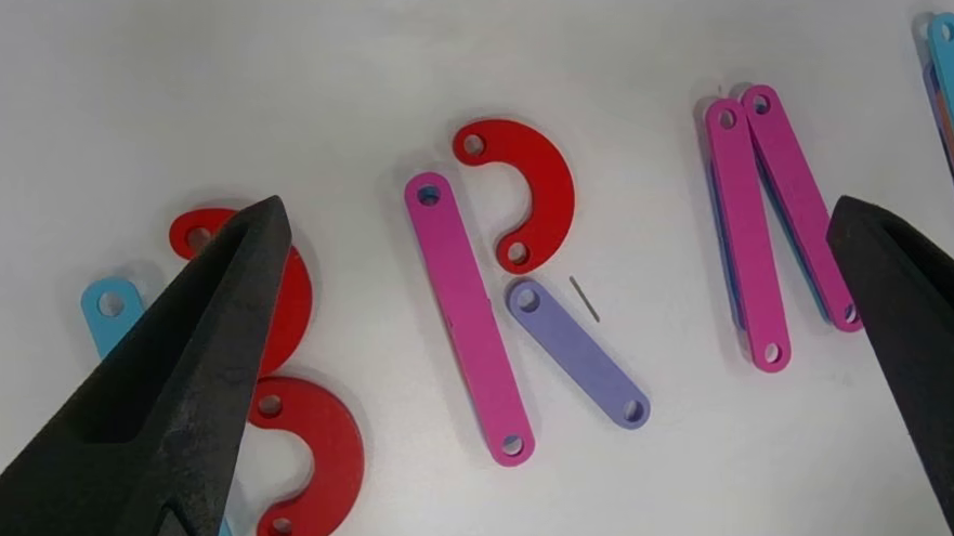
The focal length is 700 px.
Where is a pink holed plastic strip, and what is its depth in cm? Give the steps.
Position in the image: (452, 266)
Edges: (420, 175), (518, 463)
Size in the image = sqrt((518 - 420)^2 + (463 - 175)^2) = 304 px
Actual size ≈ 13.2 cm
Distance from the camera = focal length * actual size / size in the image = 700 * 13.2 / 304 = 30.4 cm
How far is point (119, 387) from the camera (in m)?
0.082
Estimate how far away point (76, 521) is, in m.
0.067
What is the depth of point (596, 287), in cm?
32.0
